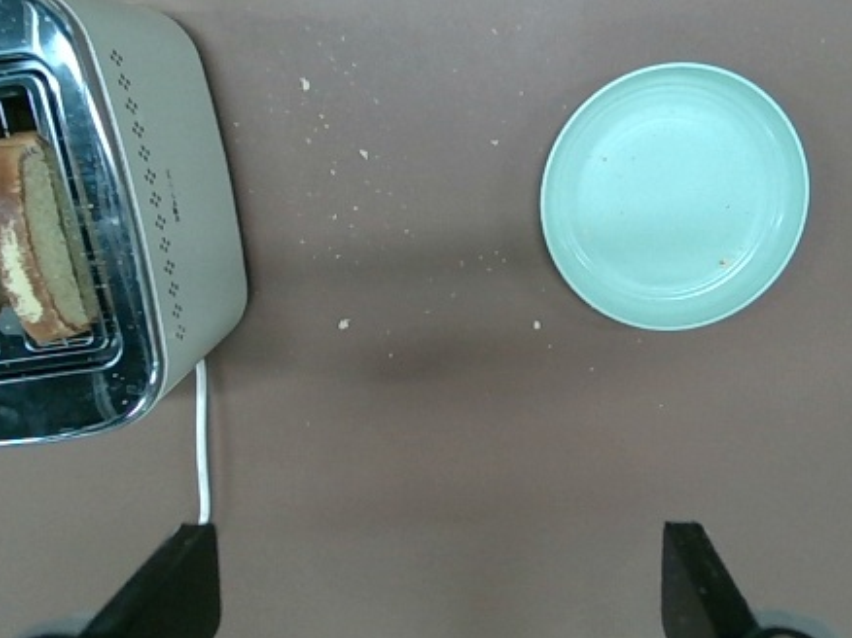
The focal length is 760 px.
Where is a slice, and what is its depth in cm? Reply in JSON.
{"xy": [28, 220], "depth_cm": 35.1}
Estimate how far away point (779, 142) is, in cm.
55.3
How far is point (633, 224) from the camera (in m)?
0.576
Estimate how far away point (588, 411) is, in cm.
61.4
